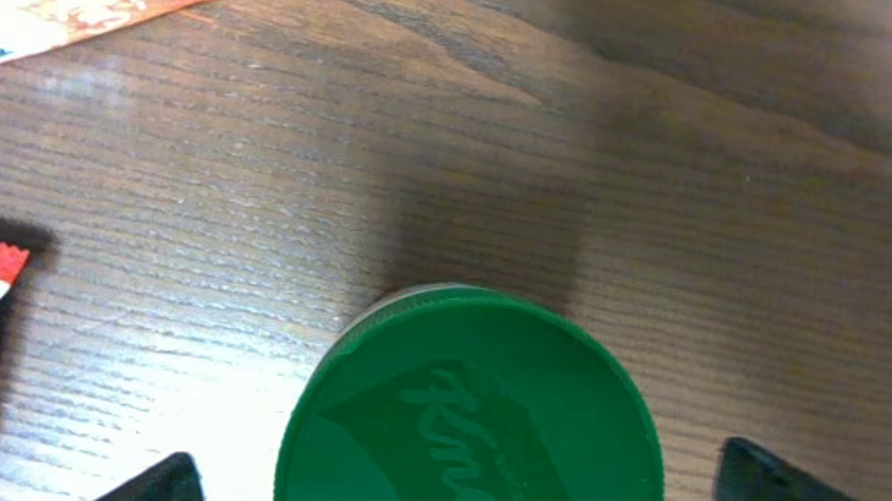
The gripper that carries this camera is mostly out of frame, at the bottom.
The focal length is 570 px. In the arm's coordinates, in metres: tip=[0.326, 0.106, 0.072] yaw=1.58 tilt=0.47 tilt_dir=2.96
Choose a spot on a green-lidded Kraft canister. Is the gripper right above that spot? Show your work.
Green-lidded Kraft canister: at (471, 491)
Going straight down, the gripper lands at: (446, 498)
Error right in the image ≈ 0.004 m
Error up in the image ≈ 0.003 m
Image right, in the arm's axes = (cos(yaw), sin(yaw)) = (cos(1.58), sin(1.58)) = (-0.009, 1.000)
Image up, in the arm's axes = (-sin(yaw), cos(yaw)) = (-1.000, -0.009)
Move = error right · image right + error up · image up = 0.004 · (-0.009, 1.000) + 0.003 · (-1.000, -0.009) = (-0.003, 0.004) m
Goal = tip + move = (0.326, 0.106) + (-0.003, 0.004) = (0.323, 0.110) m
Distance to move = √((-0.003)² + 0.004²) = 0.005 m
Lined up (within 0.02 m)? 0.005 < 0.02, so yes
